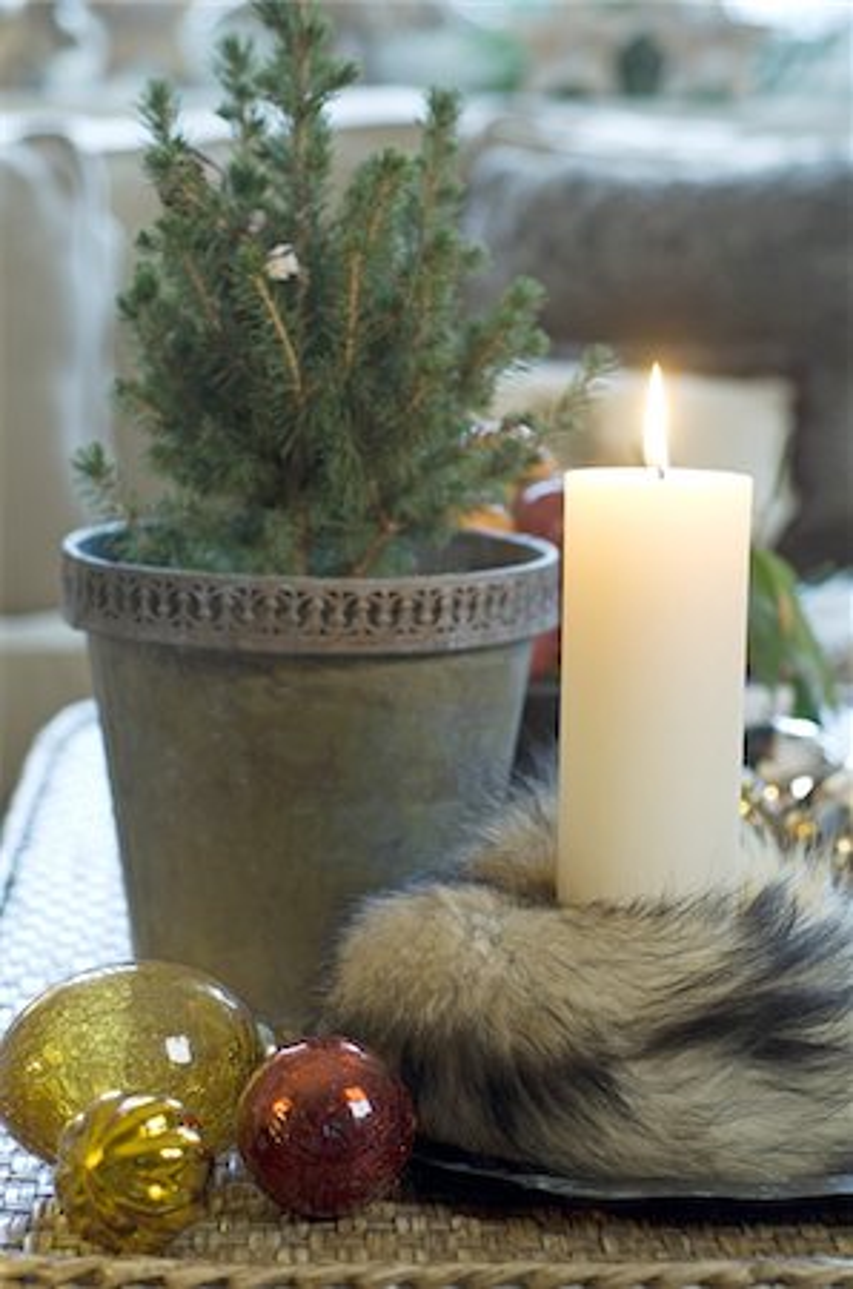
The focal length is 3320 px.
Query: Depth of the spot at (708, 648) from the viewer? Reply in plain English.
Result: Roughly 114.5 centimeters.
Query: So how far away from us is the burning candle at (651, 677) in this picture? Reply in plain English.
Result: I'd say 114.3 centimeters.
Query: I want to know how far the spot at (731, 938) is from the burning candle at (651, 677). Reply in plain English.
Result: The distance is about 9.4 centimeters.
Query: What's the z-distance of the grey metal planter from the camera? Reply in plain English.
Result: Roughly 128.8 centimeters from the viewpoint.
